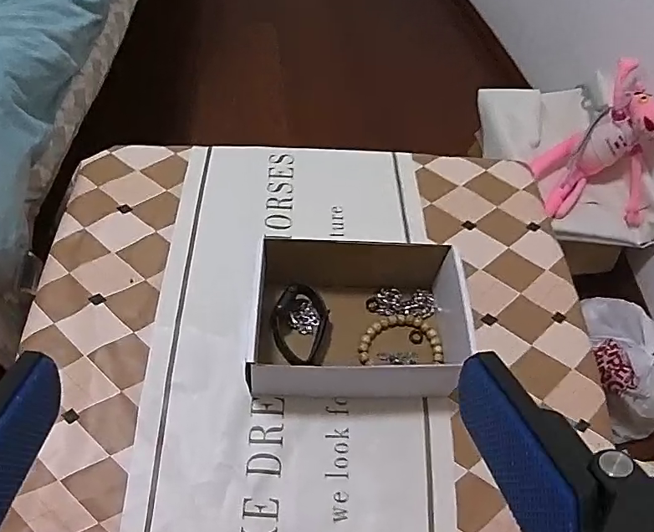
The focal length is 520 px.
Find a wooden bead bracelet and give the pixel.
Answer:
(398, 339)

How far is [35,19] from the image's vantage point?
0.546m

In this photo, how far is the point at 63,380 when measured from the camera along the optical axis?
41.0 cm

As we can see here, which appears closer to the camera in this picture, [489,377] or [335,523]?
[489,377]

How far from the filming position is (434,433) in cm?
42.5

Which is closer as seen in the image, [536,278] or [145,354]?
[145,354]

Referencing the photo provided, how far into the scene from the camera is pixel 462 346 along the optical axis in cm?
41.7

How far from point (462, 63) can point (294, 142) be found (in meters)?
0.718

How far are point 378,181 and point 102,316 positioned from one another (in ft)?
1.113

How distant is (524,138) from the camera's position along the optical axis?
3.465 feet

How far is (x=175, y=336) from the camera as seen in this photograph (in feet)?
1.480

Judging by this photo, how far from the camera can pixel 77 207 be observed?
1.713 ft

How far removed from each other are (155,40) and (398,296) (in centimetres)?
141.7

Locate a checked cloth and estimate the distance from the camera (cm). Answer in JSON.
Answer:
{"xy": [118, 309], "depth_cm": 45.9}

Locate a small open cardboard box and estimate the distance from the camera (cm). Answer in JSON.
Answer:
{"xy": [355, 377], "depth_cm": 39.6}

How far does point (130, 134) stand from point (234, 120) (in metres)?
0.281

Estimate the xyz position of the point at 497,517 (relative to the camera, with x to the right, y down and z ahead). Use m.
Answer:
(0.149, 0.214, 0.383)

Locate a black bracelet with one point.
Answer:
(298,323)

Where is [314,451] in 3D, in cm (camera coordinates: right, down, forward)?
(-0.7, 15.4, 40.7)

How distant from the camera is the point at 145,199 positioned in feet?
1.770

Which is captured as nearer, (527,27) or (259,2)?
(527,27)
